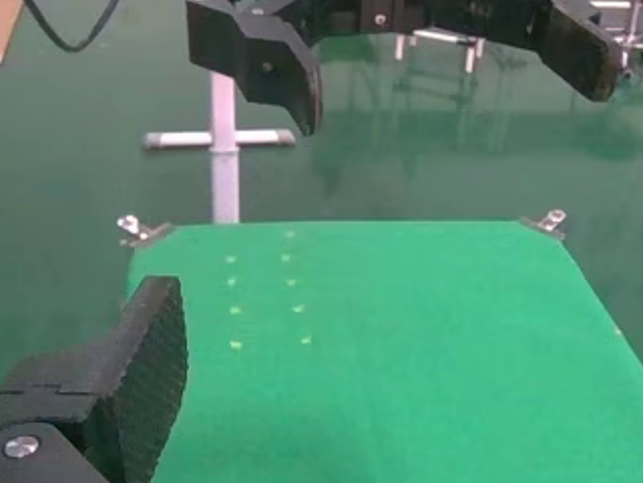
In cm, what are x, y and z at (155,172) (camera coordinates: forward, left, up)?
(291.6, 52.7, 22.3)

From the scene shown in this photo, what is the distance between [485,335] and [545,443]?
0.191 m

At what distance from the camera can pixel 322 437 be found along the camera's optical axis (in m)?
0.909

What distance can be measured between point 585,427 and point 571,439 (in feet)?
0.076

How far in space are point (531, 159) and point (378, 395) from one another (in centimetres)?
248.3

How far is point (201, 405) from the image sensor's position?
96.4cm

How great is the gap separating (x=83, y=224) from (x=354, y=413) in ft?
6.081

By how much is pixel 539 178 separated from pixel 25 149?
1794mm

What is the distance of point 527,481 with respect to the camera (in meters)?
0.841

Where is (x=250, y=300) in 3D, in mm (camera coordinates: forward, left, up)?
(1137, 88, -76)

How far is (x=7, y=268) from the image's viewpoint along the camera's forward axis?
8.006 ft

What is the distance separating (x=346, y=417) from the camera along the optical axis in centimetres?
93.6

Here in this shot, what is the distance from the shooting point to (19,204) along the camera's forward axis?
9.038ft

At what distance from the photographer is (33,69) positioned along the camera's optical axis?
3.776 m

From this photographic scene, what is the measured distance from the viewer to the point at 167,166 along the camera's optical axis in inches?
116.28

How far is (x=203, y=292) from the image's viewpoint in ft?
3.783

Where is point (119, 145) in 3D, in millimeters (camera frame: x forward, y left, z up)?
(3105, 683, 326)
